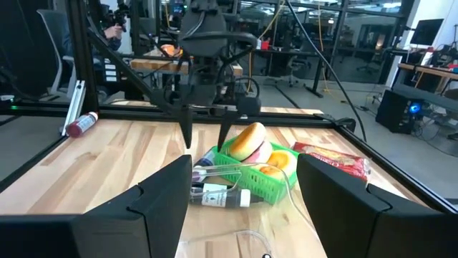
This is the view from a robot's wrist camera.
Q1. What is the true length of the food at [248, 140], not its size in pixels?
A1. 80 millimetres

Q2. Distance of the food at [248, 140] from the lens?
A2. 418 millimetres

Q3. The basket and the bottle at [86, 120]: which of them is farther from the lens?
A3. the bottle

